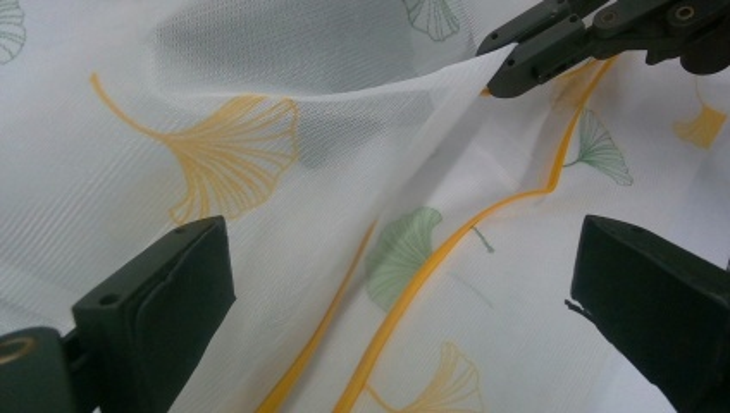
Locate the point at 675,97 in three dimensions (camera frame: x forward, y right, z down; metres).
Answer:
(0.249, 0.208, -0.074)

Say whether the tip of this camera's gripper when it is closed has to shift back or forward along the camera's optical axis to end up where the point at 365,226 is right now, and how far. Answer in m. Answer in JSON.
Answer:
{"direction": "forward", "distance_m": 0.051}

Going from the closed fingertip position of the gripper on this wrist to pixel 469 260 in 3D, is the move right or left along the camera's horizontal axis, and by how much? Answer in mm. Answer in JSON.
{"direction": "right", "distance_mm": 38}

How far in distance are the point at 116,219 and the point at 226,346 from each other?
0.07m

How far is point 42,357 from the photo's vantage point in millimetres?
53

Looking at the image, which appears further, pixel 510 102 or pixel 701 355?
pixel 510 102

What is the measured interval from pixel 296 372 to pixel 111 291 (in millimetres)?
93

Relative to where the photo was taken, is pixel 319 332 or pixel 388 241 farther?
pixel 388 241

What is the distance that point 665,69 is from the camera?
0.26 m

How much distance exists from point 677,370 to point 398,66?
6.95 inches

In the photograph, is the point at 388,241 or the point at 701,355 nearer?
the point at 701,355

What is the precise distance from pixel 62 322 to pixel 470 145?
18.6 centimetres

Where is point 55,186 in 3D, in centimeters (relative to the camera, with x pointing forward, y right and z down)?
(14.2, -11.9, -0.8)

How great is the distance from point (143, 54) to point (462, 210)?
0.542 ft

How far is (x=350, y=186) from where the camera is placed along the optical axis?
17.0 centimetres

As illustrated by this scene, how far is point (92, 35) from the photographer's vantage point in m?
0.17

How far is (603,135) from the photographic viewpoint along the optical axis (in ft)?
0.72

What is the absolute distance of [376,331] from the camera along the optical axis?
0.492ft

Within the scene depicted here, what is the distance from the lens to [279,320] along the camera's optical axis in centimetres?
14.3

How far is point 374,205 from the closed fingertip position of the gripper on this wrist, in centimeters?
5.7

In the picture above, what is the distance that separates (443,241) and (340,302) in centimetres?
5.5

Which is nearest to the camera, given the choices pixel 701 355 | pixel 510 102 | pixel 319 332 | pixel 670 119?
pixel 701 355

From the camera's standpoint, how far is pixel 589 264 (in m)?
0.09

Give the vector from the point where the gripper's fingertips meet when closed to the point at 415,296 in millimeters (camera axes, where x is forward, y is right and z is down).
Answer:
(45, 12, 31)

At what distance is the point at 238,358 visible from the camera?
135 millimetres

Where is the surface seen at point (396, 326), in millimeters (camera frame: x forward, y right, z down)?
(153, 13, 49)

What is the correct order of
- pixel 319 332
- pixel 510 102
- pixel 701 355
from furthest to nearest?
pixel 510 102 > pixel 319 332 > pixel 701 355
